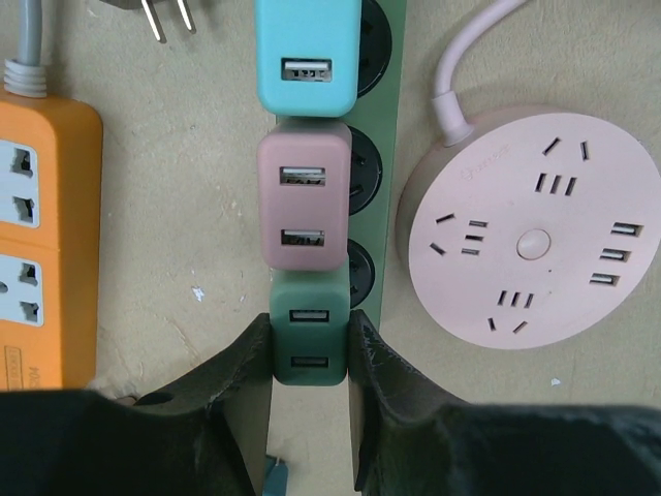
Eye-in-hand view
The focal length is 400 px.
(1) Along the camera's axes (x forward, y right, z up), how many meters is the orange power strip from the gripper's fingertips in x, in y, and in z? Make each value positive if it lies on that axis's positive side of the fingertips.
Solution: (0.000, -0.098, 0.067)
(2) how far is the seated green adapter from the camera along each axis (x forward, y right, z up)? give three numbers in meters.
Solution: (0.122, -0.007, -0.015)
